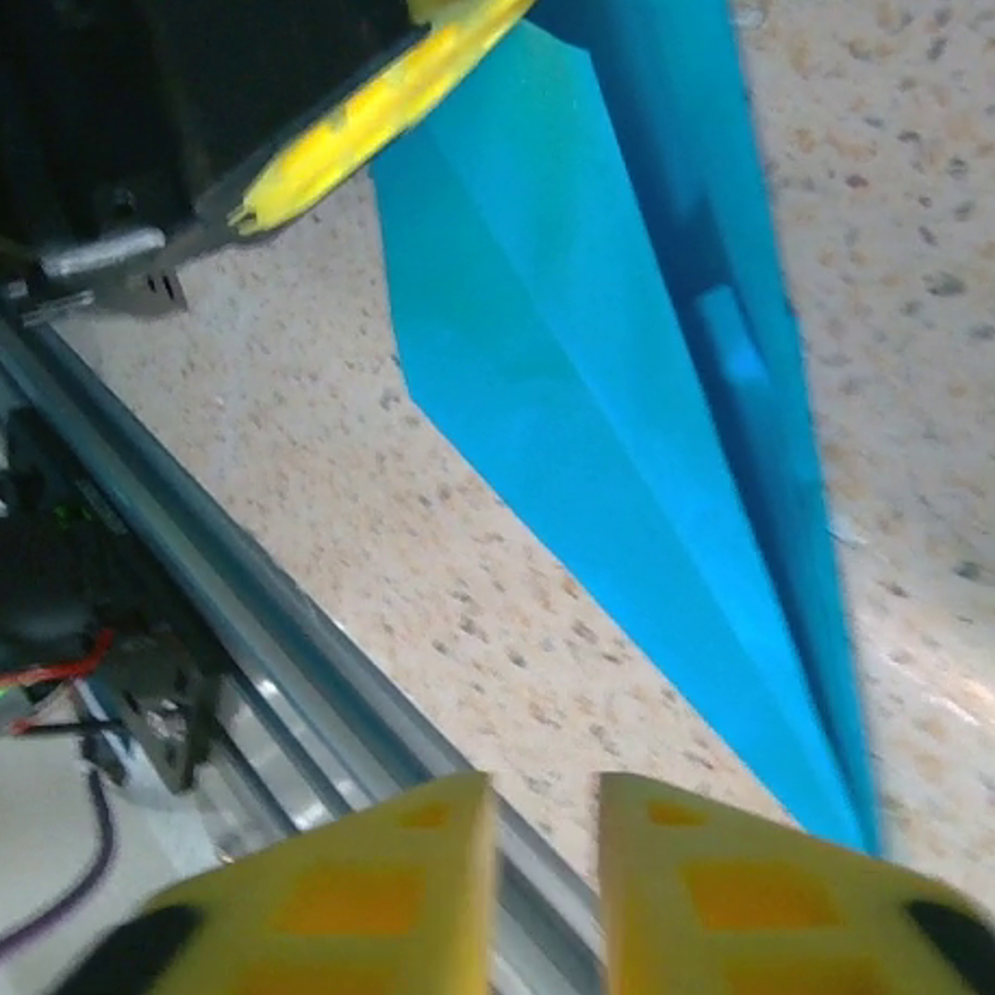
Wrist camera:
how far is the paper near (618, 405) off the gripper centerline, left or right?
It comes to 1.4 cm right.
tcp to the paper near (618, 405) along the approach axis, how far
The paper near (618, 405) is 8.1 cm ahead.
